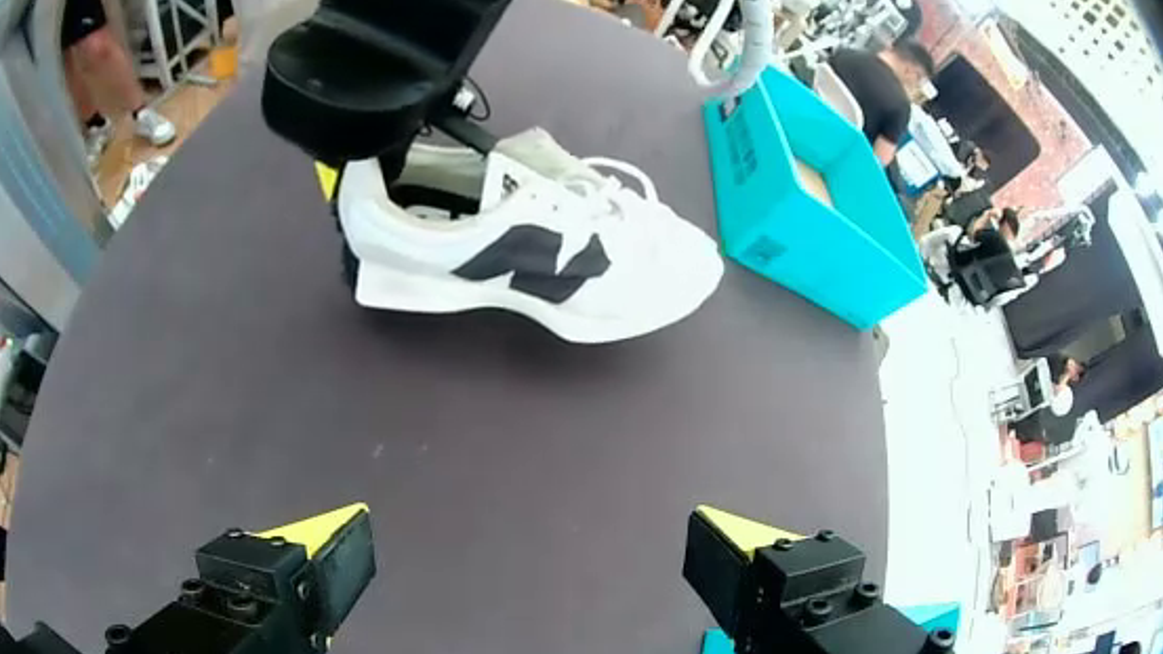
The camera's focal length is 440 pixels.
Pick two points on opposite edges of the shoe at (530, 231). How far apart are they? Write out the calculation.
Actual span ~ 12.4 cm
Edge pixels: (516, 313), (547, 134)
Span in the image = sqrt((547 - 516)**2 + (313 - 134)**2) = 182 px
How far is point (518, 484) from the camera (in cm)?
32.5
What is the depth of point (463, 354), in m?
0.351
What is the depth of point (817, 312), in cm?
51.8
